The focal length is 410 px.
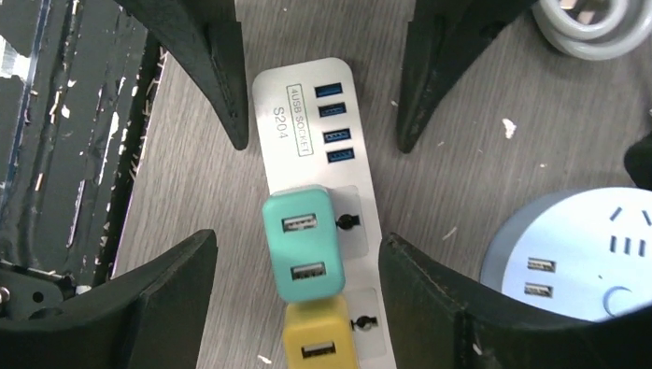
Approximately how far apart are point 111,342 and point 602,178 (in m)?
0.243

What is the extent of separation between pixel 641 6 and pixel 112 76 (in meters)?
0.253

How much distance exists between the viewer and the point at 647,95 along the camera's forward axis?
0.730 ft

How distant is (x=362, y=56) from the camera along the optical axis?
0.220 metres

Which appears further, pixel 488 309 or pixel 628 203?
pixel 628 203

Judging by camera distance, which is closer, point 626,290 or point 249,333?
point 626,290

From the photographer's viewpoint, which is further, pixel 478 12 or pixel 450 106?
pixel 450 106

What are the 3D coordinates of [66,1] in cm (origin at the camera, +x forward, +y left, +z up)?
(21.5, 14.3, 10.1)

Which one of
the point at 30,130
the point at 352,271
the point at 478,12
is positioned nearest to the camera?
the point at 478,12

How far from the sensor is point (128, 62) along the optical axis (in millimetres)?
217

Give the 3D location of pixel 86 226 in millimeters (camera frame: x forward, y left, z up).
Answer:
(219, 135, -24)

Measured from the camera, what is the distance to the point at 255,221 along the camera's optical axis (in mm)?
221

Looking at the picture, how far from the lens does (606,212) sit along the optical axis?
0.194 meters

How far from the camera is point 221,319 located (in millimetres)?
222

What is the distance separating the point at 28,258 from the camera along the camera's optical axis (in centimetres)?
21.7

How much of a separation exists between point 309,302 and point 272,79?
0.334 ft

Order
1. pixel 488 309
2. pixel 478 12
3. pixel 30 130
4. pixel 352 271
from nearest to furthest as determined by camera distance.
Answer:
pixel 488 309 → pixel 478 12 → pixel 352 271 → pixel 30 130

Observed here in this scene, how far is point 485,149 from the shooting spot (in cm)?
22.2

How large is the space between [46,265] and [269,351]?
0.446ft

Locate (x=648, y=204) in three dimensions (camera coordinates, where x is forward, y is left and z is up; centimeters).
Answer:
(19.4, -14.9, -0.9)

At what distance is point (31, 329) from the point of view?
0.052 metres

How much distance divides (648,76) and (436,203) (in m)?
0.129

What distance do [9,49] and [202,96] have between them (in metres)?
0.110
